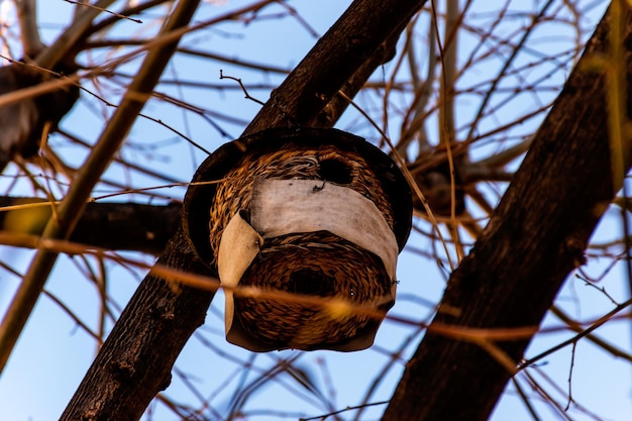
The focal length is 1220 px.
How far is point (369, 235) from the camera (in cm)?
106.4
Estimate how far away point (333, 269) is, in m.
1.09
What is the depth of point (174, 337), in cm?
117.7
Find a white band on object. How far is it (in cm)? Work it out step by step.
Location: (298, 219)
Opposite edges: (217, 264), (379, 211)
Span in the image = √((379 − 217)² + (264 − 211)²) = 170 px
True span ≈ 14.8 cm
Distance from the camera = focal length × true span / span in the image = 1220 × 14.8 / 170 = 106.2 cm
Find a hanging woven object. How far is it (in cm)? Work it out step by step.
Location: (300, 235)
Opposite edges: (266, 130), (338, 348)
Span in the image = √((338 − 266)² + (348 − 130)²) = 230 px
True span ≈ 20.9 cm
Distance from the camera = focal length × true span / span in the image = 1220 × 20.9 / 230 = 110.9 cm
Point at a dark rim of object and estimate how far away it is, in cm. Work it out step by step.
Location: (271, 143)
Opposite edges: (190, 186), (398, 168)
Span in the image = √((398 − 190)² + (186 − 168)²) = 209 px
True span ≈ 20.0 cm
Distance from the camera = focal length × true span / span in the image = 1220 × 20.0 / 209 = 116.7 cm
